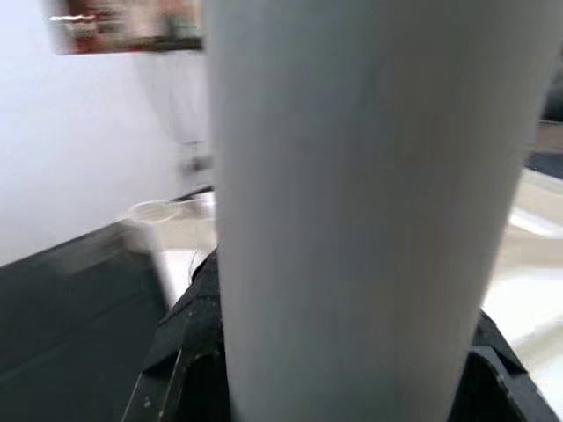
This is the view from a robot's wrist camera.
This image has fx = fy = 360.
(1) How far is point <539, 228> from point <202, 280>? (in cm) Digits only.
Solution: 40.5
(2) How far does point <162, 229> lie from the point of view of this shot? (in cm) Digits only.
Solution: 37.6
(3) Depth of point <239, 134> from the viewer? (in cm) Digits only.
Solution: 4.9
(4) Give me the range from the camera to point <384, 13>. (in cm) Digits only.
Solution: 4.1
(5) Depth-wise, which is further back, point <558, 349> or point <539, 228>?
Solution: point <539, 228>
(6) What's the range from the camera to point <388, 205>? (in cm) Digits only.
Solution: 4.7
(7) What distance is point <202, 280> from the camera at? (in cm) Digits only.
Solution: 7.8
